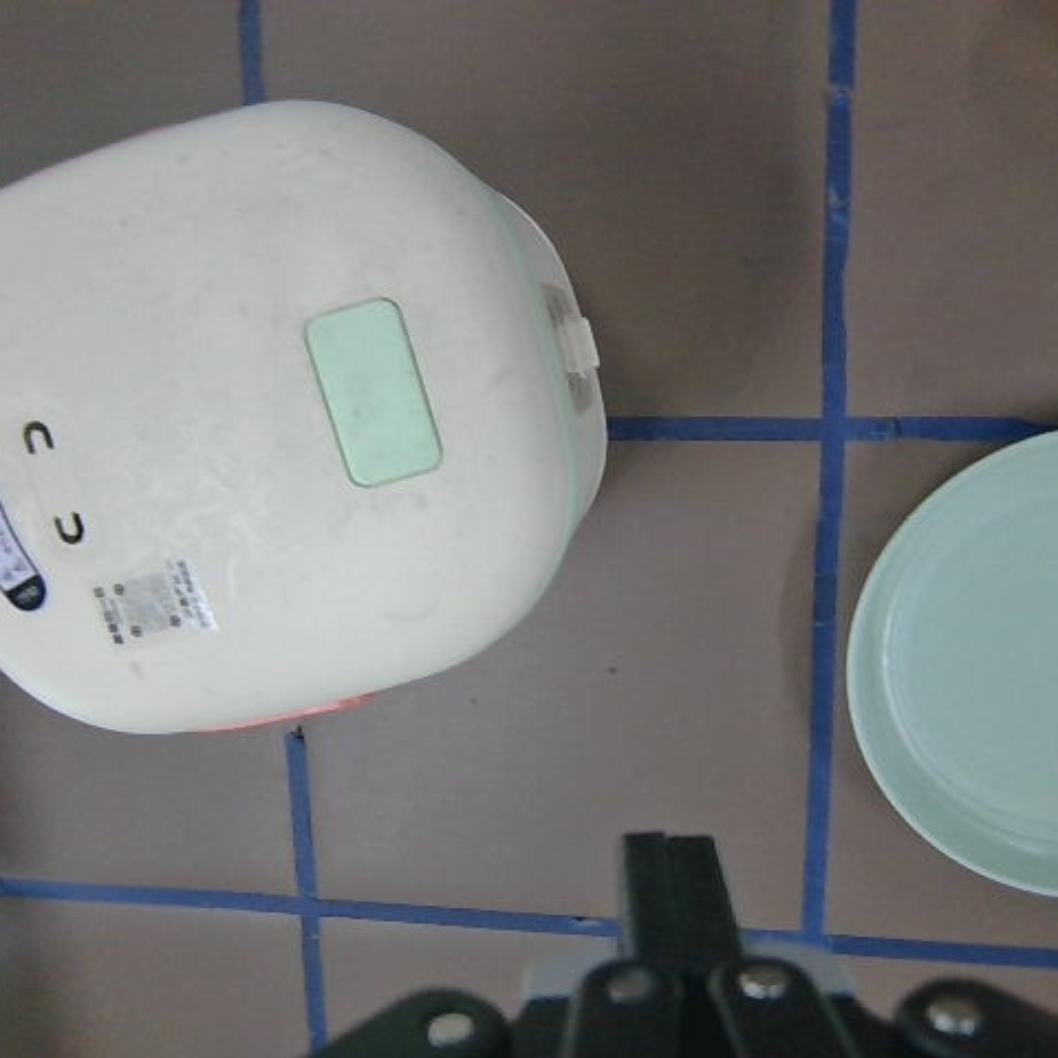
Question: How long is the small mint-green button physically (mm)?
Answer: 46

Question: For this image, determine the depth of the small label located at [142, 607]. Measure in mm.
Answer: 281

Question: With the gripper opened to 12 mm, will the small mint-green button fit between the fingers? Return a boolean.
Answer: False

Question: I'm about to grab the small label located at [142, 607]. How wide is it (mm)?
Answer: 18

